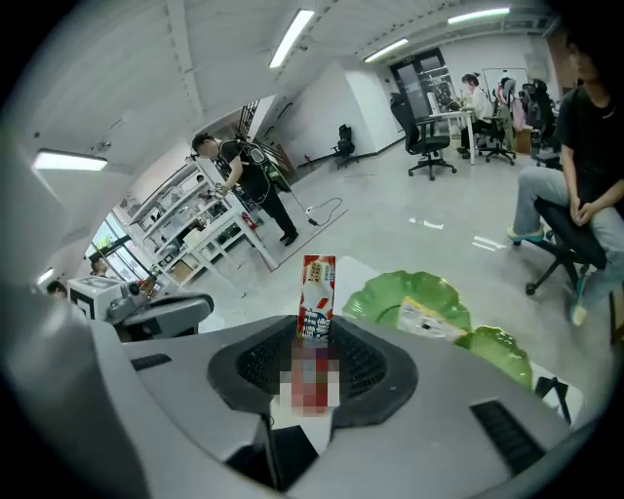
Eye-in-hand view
<question>What is the distance between the camera and the spot at x=317, y=321?</question>
<answer>Approximately 0.1 m.</answer>
<question>does the spot at x=235, y=256 sit closer to the lens than the container seen at x=389, y=288 does</question>
<answer>No.</answer>
<question>What's the z-distance of the spot at x=222, y=288 from the camera?</question>
<answer>Approximately 1.8 m.</answer>
